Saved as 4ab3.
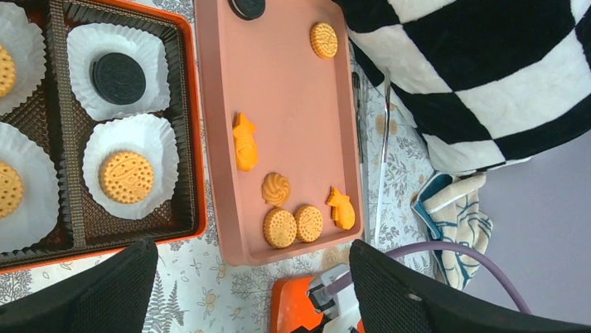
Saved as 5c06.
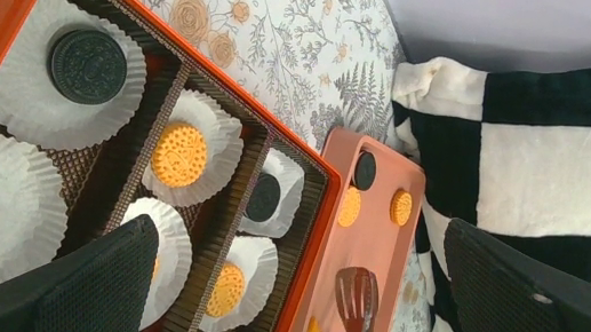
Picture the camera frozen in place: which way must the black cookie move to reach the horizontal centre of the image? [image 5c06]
right
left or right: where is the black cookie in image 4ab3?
left
